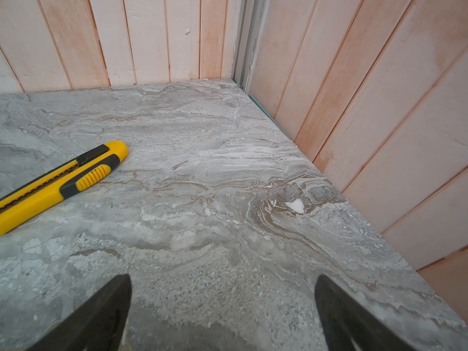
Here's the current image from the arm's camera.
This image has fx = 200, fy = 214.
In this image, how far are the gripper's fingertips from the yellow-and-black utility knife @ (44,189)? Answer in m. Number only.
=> 0.191
